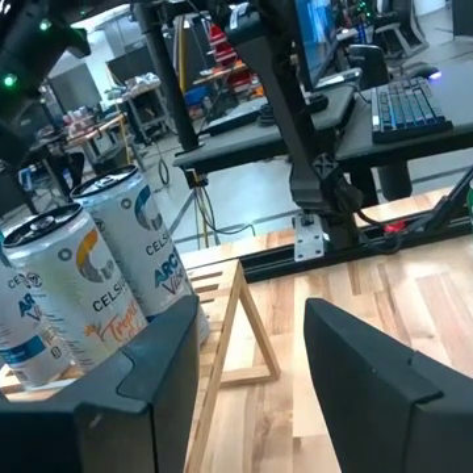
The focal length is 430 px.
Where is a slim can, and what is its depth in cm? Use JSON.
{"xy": [57, 250], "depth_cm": 25.0}
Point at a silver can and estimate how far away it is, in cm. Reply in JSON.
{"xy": [114, 196], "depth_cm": 29.7}
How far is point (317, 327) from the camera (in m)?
0.09
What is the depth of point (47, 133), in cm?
433.1
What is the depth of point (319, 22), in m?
1.13
